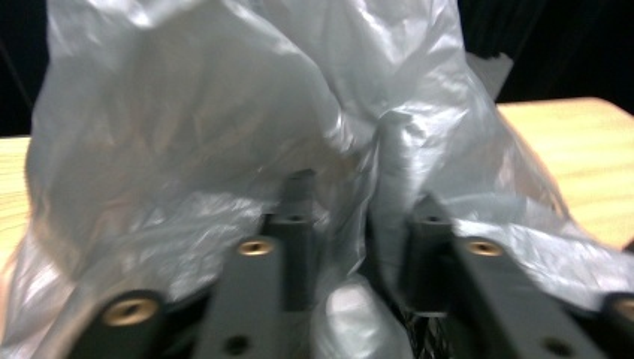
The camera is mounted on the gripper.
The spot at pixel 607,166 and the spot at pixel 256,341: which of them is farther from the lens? The spot at pixel 607,166.
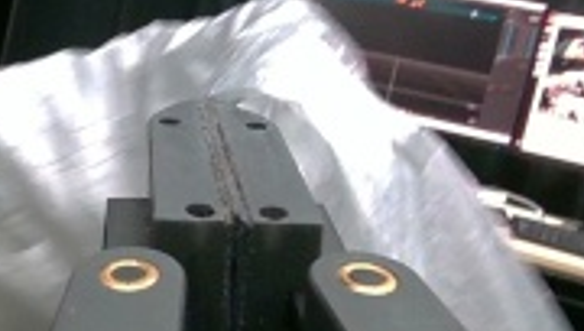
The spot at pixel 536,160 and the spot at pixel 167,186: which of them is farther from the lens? The spot at pixel 536,160.
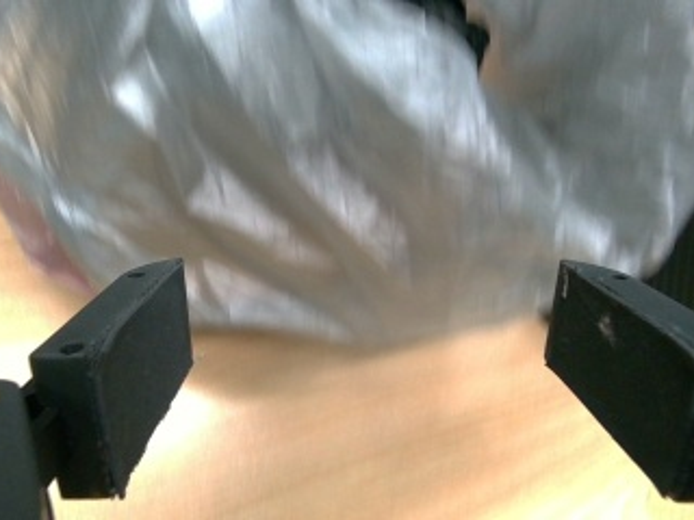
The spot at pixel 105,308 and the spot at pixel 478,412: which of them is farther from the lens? The spot at pixel 478,412.
